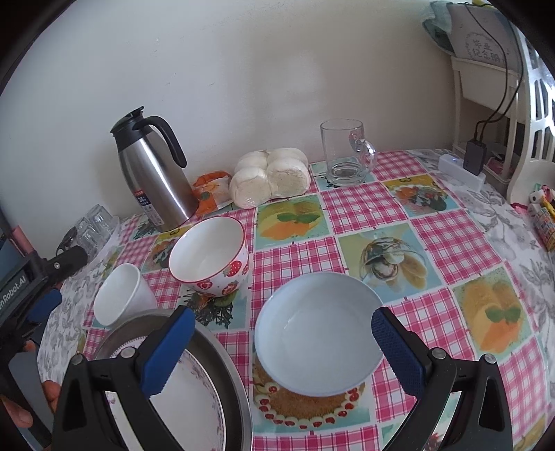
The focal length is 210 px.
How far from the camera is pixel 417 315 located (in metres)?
0.192

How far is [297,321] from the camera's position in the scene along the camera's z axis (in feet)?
0.661

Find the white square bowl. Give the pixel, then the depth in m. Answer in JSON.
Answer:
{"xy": [121, 295], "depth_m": 0.297}

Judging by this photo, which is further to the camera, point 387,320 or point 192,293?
point 192,293

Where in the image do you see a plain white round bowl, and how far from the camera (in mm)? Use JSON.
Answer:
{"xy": [319, 330], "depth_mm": 191}

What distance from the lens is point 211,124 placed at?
44.0 cm

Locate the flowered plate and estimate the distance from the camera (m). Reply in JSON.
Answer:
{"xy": [191, 399], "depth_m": 0.159}

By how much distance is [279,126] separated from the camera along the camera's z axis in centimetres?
45.8

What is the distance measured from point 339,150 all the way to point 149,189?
0.379 m

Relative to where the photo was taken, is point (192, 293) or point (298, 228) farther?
point (298, 228)

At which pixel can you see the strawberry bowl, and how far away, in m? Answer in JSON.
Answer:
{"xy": [212, 256], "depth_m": 0.315}

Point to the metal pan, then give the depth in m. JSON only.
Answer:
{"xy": [225, 364], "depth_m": 0.157}

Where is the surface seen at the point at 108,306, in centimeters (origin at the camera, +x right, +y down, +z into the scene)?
(-29.3, 10.5, 26.1)

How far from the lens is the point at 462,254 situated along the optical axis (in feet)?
0.721

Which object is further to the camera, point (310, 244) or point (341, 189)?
point (341, 189)

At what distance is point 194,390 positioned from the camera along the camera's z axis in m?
0.163

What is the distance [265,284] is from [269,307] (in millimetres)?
84

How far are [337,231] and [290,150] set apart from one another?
19.5 cm

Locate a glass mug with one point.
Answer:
(347, 152)

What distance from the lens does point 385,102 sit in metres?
0.400

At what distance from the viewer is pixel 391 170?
388mm

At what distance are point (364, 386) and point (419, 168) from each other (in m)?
0.432

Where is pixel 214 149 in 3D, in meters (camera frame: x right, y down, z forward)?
(-0.171, -0.244, 0.486)
